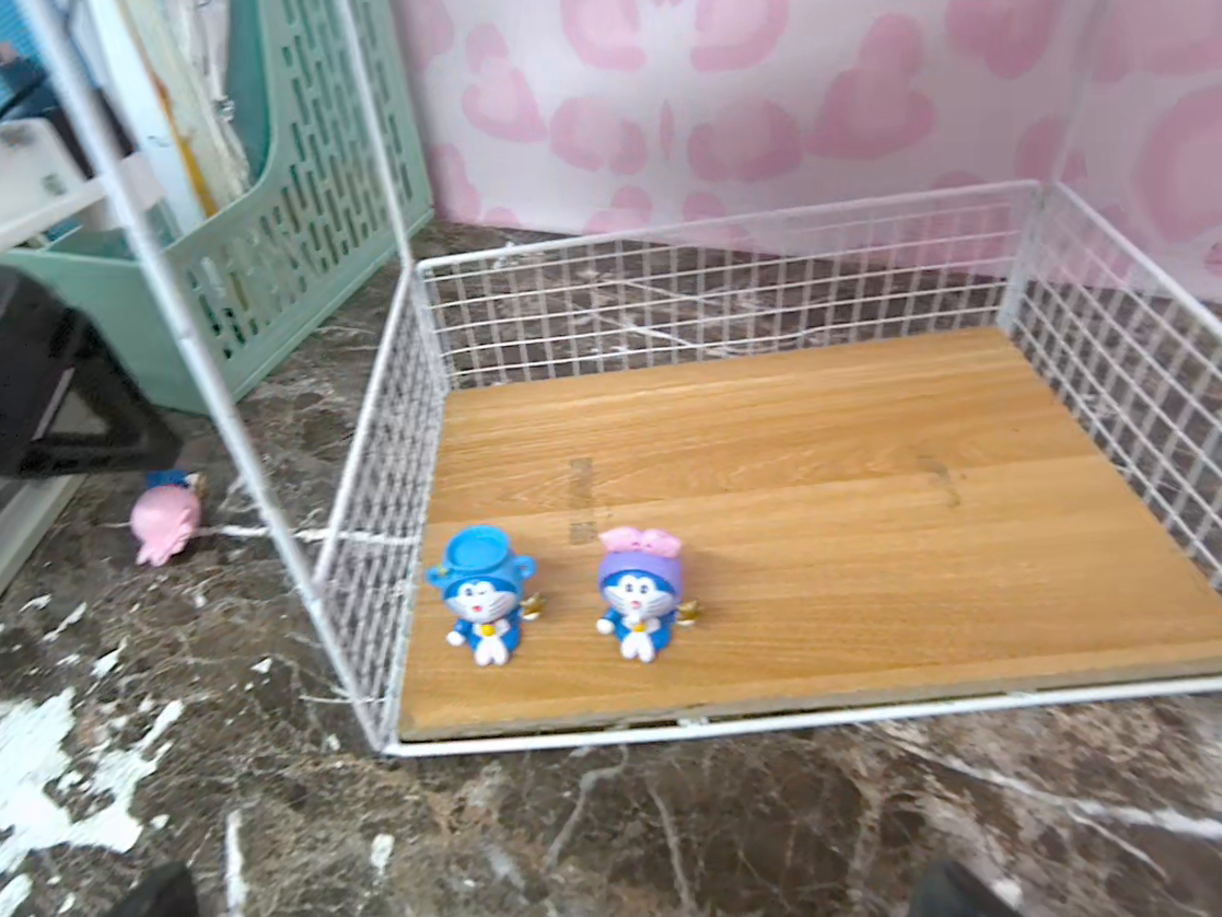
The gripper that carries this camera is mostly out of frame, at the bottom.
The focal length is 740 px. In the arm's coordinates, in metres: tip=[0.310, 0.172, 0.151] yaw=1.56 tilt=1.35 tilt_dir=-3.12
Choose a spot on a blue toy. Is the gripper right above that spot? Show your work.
Blue toy: at (479, 595)
Spot straight below the gripper: below the picture
Error right in the picture ≈ -0.036 m
Error up in the picture ≈ 0.128 m
Picture right, in the arm's axes = (cos(yaw), sin(yaw)) = (cos(1.56), sin(1.56)) = (0.011, 1.000)
Picture up, in the arm's axes = (-sin(yaw), cos(yaw)) = (-1.000, 0.011)
Move = error right · picture right + error up · picture up = -0.036 · (0.011, 1.000) + 0.128 · (-1.000, 0.011) = (-0.128, -0.035) m
New position = tip + move = (0.310, 0.172) + (-0.128, -0.035) = (0.182, 0.137) m
Distance to move = √((-0.128)² + (-0.035)²) = 0.133 m
Lined up (within 0.02 m)? 0.133 ≥ 0.02, so no
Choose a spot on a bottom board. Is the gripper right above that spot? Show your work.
Bottom board: at (815, 511)
Spot straight below the gripper: below the picture
Error right in the picture ≈ 0.094 m
Error up in the picture ≈ 0.189 m
Picture right, in the arm's axes = (cos(yaw), sin(yaw)) = (cos(1.56), sin(1.56)) = (0.011, 1.000)
Picture up, in the arm's axes = (-sin(yaw), cos(yaw)) = (-1.000, 0.011)
Move = error right · picture right + error up · picture up = 0.094 · (0.011, 1.000) + 0.189 · (-1.000, 0.011) = (-0.188, 0.096) m
New position = tip + move = (0.310, 0.172) + (-0.188, 0.096) = (0.122, 0.268) m
Distance to move = √((-0.188)² + 0.096²) = 0.211 m
Lined up (within 0.02 m)? 0.211 ≥ 0.02, so no
